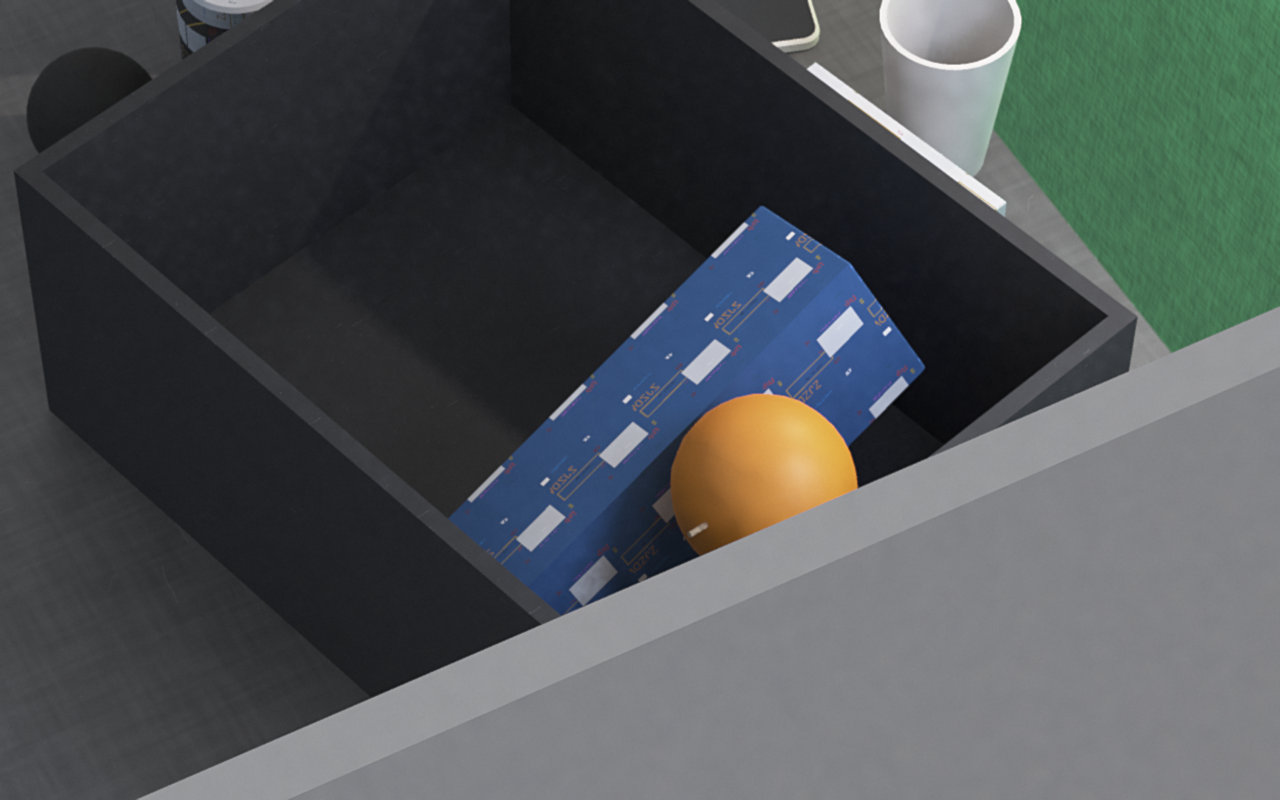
What's the camera's distance to the point at (x=1242, y=166) (metres)? Roughly is fine. Answer in JSON. Answer: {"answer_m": 2.6}
What's the spatial distance between the cup at (x=948, y=71) and the box at (x=645, y=399) (metres)? Roughly is fine. Answer in JSON. Answer: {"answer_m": 0.3}
Does the box at (x=645, y=399) lie farther from the camera than the point at (x=7, y=116)? Answer in JSON. Answer: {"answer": false}
What's the as-the-crow-flies distance from the point at (x=960, y=398) to the point at (x=7, y=116) (metres)? Roughly is fine. Answer in JSON. Answer: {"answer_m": 0.5}
Work out how far the point at (x=960, y=398) is from the camera's viewpoint. (Unit: metres) Roughly is fine. Answer in JSON. Answer: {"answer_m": 2.0}
From this vantage point, how far off is the point at (x=423, y=393) (metres)? Roughly is fine. Answer in JSON. Answer: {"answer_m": 2.1}
